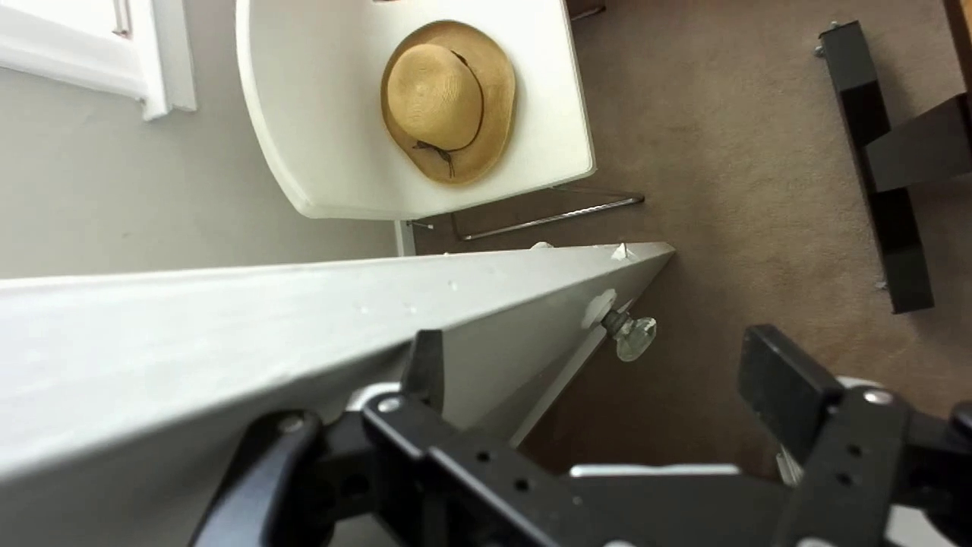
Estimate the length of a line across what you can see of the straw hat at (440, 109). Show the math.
True size: about 28.2 cm
Endpoints: (402, 148), (501, 49)
Size in the image = sqrt((501 - 402)^2 + (148 - 49)^2) = 140 px
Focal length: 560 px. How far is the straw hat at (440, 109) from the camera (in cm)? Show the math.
Depth = focal length * true size / size in the image = 560 * 28.2 / 140 = 112.8 cm
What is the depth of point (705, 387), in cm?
151.1
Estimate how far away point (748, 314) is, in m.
1.460
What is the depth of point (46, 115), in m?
0.800
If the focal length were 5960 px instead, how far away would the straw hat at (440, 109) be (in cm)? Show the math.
Depth = focal length * true size / size in the image = 5960 * 28.2 / 140 = 1200.5 cm
